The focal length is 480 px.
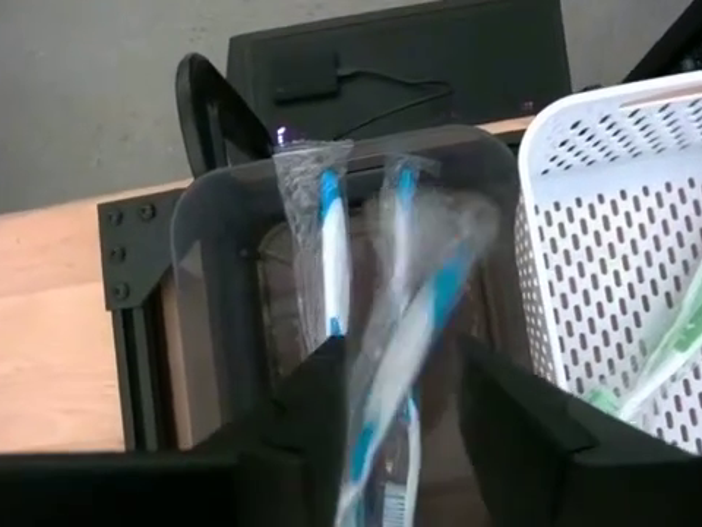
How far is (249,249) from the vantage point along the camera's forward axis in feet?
0.834

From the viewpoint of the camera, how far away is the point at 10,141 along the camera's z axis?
1.263 metres

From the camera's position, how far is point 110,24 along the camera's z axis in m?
1.245

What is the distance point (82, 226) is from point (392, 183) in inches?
7.80

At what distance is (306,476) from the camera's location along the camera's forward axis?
60 millimetres

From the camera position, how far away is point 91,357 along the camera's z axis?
275 millimetres

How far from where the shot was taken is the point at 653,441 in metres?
0.061

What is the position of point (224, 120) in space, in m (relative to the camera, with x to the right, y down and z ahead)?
(-0.068, -0.077, 0.256)

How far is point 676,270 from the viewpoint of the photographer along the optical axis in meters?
0.232

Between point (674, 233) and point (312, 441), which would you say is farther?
point (674, 233)

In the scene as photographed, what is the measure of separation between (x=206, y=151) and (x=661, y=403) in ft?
0.831

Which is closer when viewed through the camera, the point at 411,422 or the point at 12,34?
the point at 411,422

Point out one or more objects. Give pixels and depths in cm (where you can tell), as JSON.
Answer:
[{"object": "wrapped blue toothbrush", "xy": [421, 316], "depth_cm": 20.5}, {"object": "clear grey basket", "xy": [206, 220]}]

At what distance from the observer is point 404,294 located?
20.7 cm

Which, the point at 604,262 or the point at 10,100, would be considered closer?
the point at 604,262

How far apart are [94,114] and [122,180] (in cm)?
19.8

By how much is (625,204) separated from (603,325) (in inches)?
2.46

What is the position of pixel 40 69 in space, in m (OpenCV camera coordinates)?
(-0.835, -0.520, 1.267)
